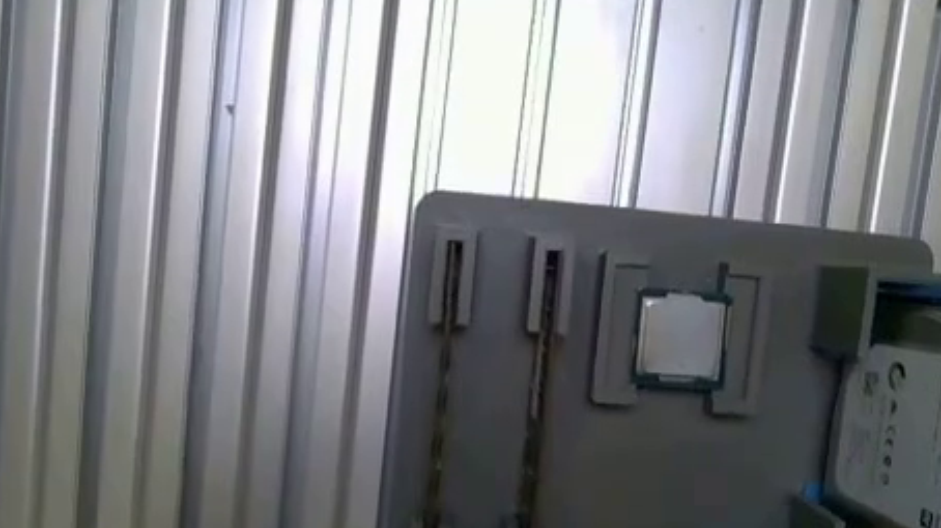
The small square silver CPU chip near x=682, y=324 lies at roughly thirty-one centimetres from the camera.
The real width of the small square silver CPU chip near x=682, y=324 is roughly three centimetres.
